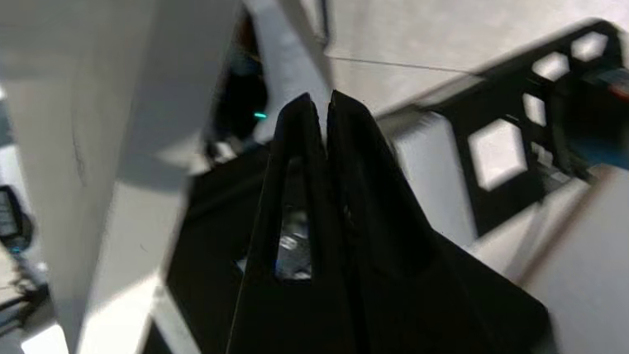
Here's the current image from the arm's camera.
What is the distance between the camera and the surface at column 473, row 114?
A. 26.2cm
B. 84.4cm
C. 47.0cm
C.
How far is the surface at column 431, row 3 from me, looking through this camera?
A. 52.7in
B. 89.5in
A.
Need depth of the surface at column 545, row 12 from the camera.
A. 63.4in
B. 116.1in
A.
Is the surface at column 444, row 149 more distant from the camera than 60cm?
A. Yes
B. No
B.
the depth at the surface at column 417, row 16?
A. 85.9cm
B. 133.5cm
B.
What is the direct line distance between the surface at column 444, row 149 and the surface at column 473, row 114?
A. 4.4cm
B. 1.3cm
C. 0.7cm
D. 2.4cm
A.
